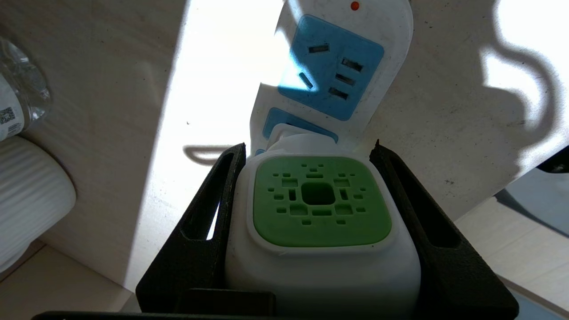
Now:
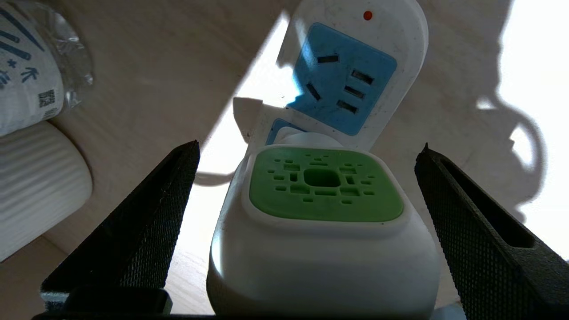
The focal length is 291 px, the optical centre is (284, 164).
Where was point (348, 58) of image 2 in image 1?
moved
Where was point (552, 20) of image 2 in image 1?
out of view
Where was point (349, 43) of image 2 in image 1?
moved
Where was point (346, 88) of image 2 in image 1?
moved
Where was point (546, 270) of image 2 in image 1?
on the gripper
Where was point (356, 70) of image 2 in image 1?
moved
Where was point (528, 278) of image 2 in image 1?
on the gripper
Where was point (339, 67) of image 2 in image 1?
moved
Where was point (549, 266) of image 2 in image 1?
on the gripper
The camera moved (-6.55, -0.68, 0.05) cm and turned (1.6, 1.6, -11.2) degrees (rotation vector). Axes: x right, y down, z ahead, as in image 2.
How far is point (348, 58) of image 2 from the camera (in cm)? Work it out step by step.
Same point in image 1: it moved, so can't triangulate
Depth by eye ≈ 11.7 cm
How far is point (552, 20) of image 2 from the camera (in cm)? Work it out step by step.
Same point in image 1: out of view, so can't triangulate
Depth by eye ≈ 10.0 cm
